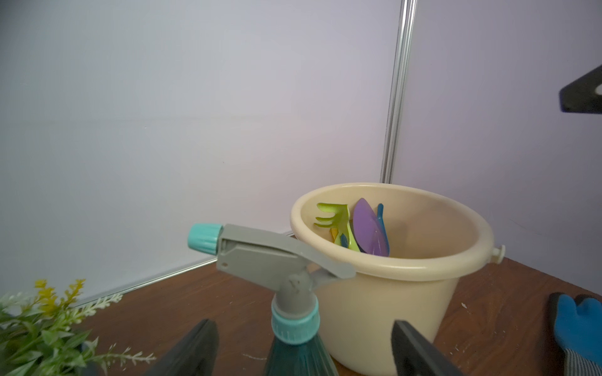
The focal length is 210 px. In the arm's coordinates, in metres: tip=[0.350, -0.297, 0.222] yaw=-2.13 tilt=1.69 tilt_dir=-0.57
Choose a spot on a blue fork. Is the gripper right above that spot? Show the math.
Blue fork: at (380, 221)
Spot straight below the gripper: below the picture
Offset right in the picture ≈ 0.124 m
Offset up in the picture ≈ 0.228 m
Picture right, in the arm's axes = (cos(yaw), sin(yaw)) = (cos(-2.13), sin(-2.13)) = (-0.531, -0.848)
Picture up, in the arm's axes = (-sin(yaw), cos(yaw)) = (0.848, -0.531)
Move = offset right × picture right + offset up × picture up = 0.124 × (-0.531, -0.848) + 0.228 × (0.848, -0.531) = (0.128, -0.226) m
New position = tip + move = (0.350, -0.297) + (0.128, -0.226) = (0.478, -0.523) m
Distance to move = √(0.128² + (-0.226)²) = 0.260 m
Lined up (within 0.02 m)? 0.260 ≥ 0.02, so no
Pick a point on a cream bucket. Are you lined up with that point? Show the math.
Cream bucket: at (391, 267)
Spot straight below the gripper: below the picture
Offset right in the picture ≈ 0.072 m
Offset up in the picture ≈ 0.069 m
Picture right, in the arm's axes = (cos(yaw), sin(yaw)) = (cos(-2.13), sin(-2.13)) = (-0.531, -0.848)
Picture up, in the arm's axes = (-sin(yaw), cos(yaw)) = (0.848, -0.531)
Move = offset right × picture right + offset up × picture up = 0.072 × (-0.531, -0.848) + 0.069 × (0.848, -0.531) = (0.020, -0.098) m
New position = tip + move = (0.350, -0.297) + (0.020, -0.098) = (0.370, -0.395) m
Distance to move = √(0.020² + (-0.098)²) = 0.100 m
Lined up (within 0.02 m)? 0.100 ≥ 0.02, so no
